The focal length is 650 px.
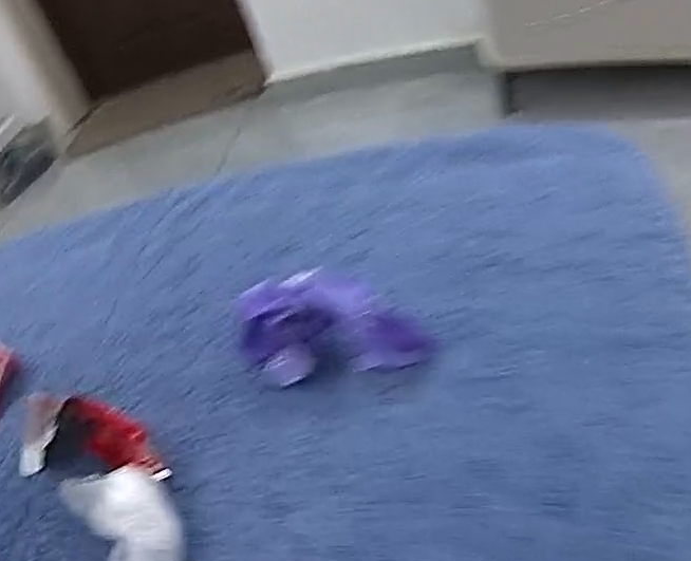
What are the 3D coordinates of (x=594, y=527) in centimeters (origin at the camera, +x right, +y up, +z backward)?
(9.4, -8.7, -21.6)

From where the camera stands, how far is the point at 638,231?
335 millimetres

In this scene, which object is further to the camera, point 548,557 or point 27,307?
point 27,307

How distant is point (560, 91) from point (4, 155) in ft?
6.260

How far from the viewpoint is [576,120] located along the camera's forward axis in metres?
1.403

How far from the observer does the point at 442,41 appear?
1.718 meters

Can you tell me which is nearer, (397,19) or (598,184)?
(598,184)

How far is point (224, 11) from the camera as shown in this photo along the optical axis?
2.309 meters

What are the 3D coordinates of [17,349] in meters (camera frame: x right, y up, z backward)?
(-0.228, -0.040, -0.414)

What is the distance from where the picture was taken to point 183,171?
1.733m

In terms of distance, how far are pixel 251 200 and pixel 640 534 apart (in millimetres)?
341

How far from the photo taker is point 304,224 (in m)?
0.419

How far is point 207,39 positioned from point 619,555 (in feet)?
8.235

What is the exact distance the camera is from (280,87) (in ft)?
6.135

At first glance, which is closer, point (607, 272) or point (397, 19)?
point (607, 272)

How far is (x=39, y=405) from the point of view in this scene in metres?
0.325

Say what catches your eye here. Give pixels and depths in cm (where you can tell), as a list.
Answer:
- purple wrapper (323, 329): 30.2 cm
- clear plastic bag (134, 538)

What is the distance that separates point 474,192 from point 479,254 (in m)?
0.061
